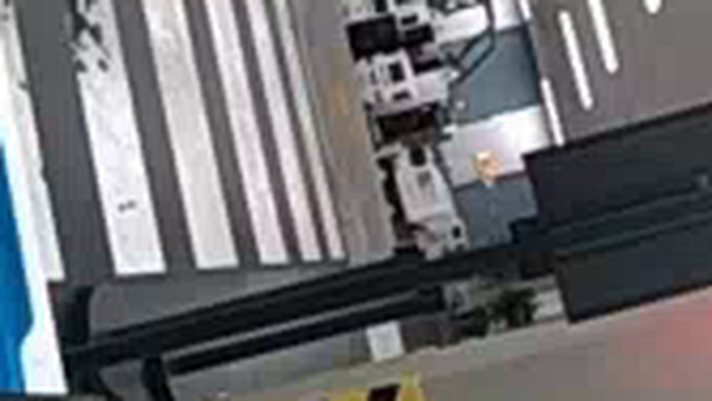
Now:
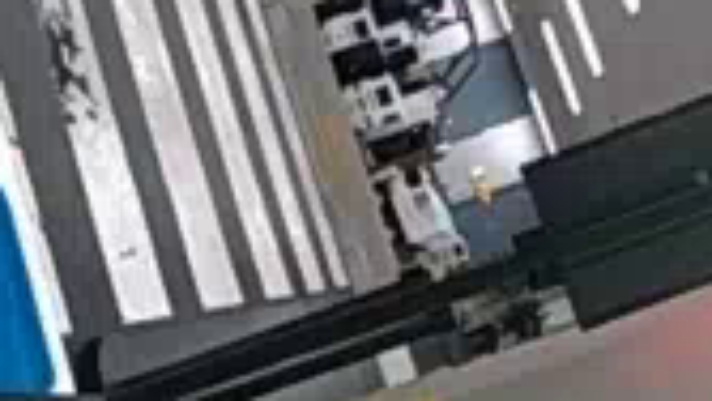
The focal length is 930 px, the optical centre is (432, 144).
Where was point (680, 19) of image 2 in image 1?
[698, 21]
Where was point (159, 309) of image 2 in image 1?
[153, 263]
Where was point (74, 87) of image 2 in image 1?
[87, 36]
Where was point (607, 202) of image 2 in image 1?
[606, 198]
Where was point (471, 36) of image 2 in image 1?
[488, 20]
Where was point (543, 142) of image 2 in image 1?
[551, 133]
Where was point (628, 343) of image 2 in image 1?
[616, 340]
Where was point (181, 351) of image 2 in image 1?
[170, 307]
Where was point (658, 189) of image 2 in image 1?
[658, 190]
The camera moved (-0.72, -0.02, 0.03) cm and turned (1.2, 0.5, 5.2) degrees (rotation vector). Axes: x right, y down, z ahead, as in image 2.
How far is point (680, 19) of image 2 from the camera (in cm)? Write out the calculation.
Match in image 1: (698, 21)
Lens distortion: small
Without the rotation = (698, 21) rotated by (-1.2, -0.5, -5.2) degrees = (677, 18)
Disparity in x = 677 - 680 = -3 px, too small to triangulate
Estimated depth: about 600.2 cm
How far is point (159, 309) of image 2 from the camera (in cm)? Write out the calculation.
Match in image 1: (153, 263)
Lens distortion: small
Without the rotation = (153, 263) rotated by (-1.2, -0.5, -5.2) degrees = (156, 309)
Disparity in x = 156 - 159 = -3 px, too small to triangulate
Estimated depth: about 296.3 cm
